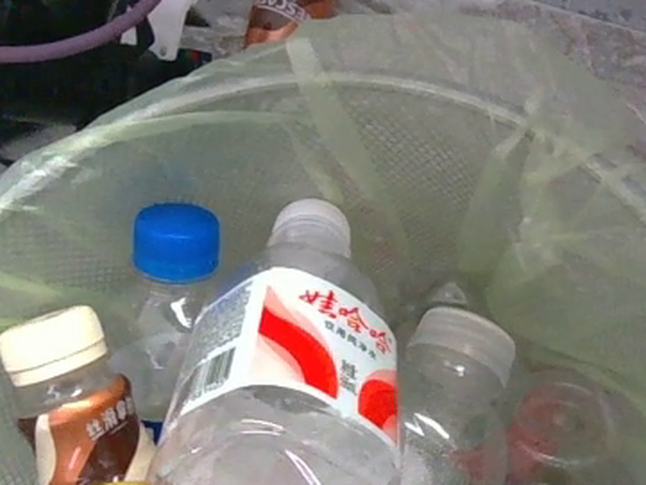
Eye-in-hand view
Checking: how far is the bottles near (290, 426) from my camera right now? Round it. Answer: ~7 inches.
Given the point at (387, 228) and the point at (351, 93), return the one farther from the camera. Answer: The point at (387, 228).
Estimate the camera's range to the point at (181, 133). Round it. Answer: ~10 inches.
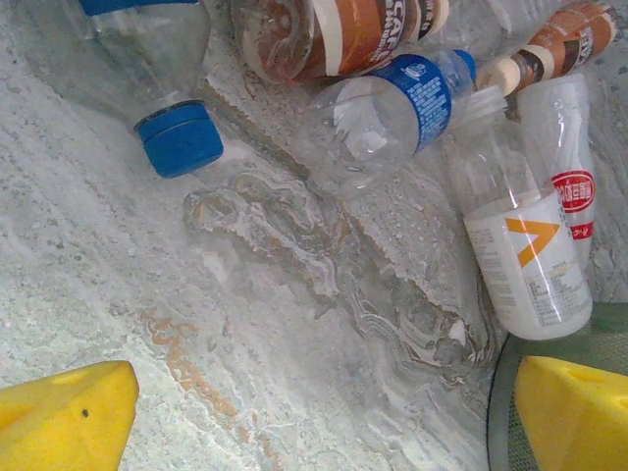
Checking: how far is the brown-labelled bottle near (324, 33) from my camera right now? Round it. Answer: ~7 inches.
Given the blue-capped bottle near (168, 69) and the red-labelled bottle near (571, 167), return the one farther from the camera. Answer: The red-labelled bottle.
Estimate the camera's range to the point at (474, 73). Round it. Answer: ~11 inches.
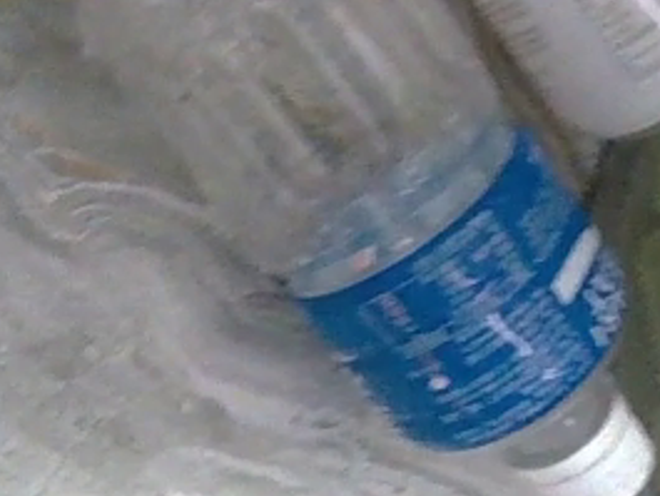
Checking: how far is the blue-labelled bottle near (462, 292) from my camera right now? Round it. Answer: ~7 inches.
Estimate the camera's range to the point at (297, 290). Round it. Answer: ~8 inches.
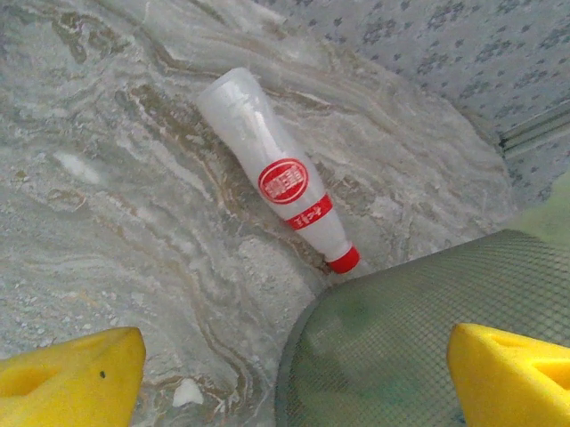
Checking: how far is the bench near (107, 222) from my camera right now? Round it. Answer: ~10 inches.
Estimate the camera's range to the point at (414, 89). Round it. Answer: ~22 inches.
